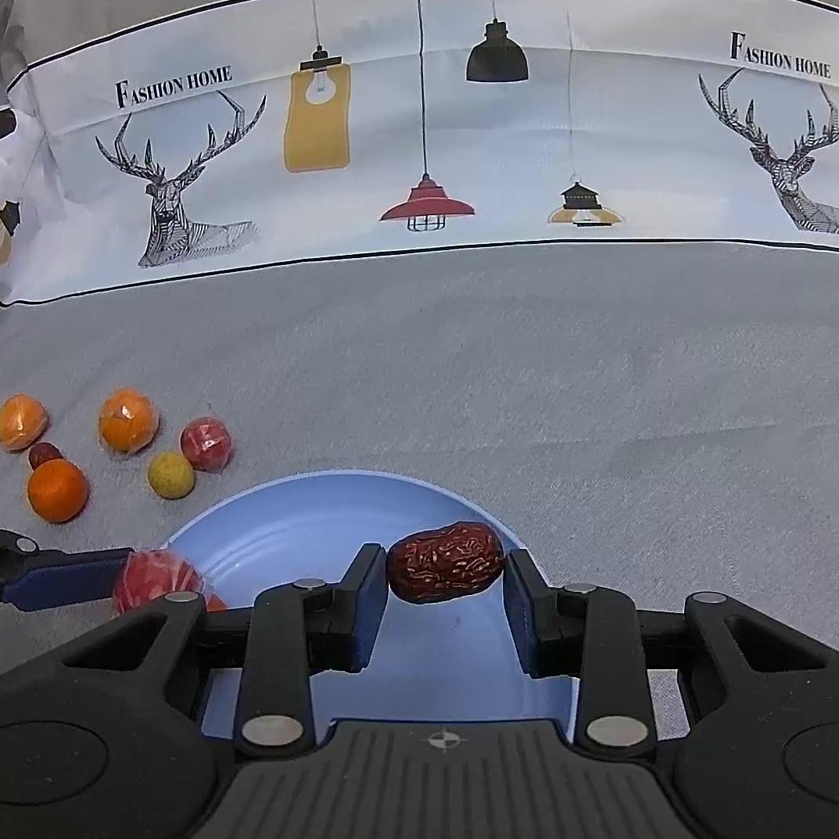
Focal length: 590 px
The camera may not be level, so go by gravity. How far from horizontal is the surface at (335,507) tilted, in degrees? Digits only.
43
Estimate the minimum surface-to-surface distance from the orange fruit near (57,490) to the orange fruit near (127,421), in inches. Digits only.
1.0
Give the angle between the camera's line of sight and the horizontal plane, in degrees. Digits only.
47
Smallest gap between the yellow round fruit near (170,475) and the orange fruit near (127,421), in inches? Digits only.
1.2
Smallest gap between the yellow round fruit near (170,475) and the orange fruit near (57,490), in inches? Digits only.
1.7
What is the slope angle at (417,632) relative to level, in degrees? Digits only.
2
